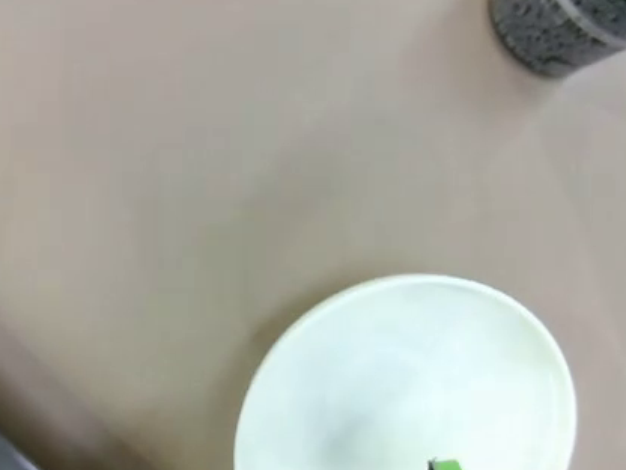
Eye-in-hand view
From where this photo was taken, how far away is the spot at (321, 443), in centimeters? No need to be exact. 20 cm.
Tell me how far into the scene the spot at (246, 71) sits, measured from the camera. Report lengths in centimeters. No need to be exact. 20 cm.
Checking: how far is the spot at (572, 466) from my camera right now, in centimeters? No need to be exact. 22 cm.
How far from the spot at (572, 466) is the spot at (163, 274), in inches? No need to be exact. 8 in.
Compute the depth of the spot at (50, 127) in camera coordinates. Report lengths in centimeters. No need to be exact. 19 cm.
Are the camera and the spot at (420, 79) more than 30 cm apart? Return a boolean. False
